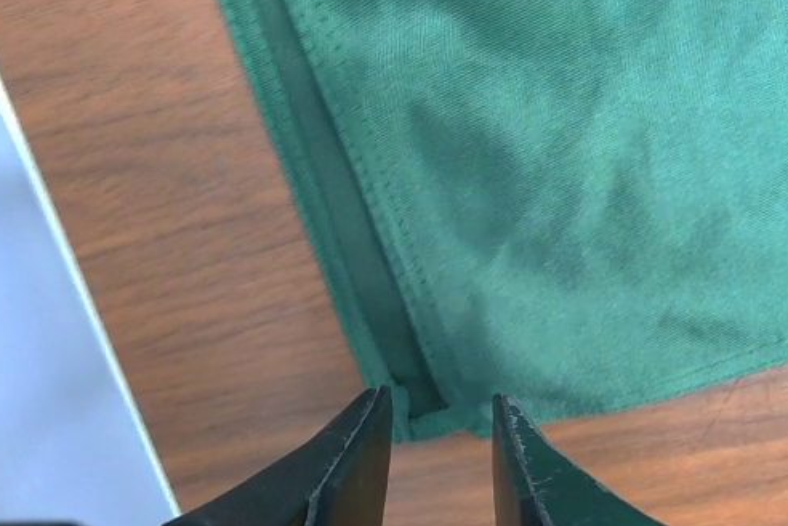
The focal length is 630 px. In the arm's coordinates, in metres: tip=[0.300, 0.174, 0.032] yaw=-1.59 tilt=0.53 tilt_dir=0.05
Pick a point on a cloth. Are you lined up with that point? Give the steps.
Cloth: at (615, 161)
Where the gripper would land: (446, 370)
Error right in the image ≈ 0.041 m
Error up in the image ≈ 0.055 m
Image right, in the arm's axes = (cos(yaw), sin(yaw)) = (cos(-1.59), sin(-1.59)) = (-0.019, -1.000)
Image up, in the arm's axes = (-sin(yaw), cos(yaw)) = (1.000, -0.019)
Move = error right × image right + error up × image up = 0.041 × (-0.019, -1.000) + 0.055 × (1.000, -0.019) = (0.054, -0.042) m
Target = tip + move = (0.300, 0.174) + (0.054, -0.042) = (0.354, 0.132) m
Distance to move = √(0.054² + (-0.042)²) = 0.068 m
Lined up (within 0.02 m)? 0.068 ≥ 0.02, so no
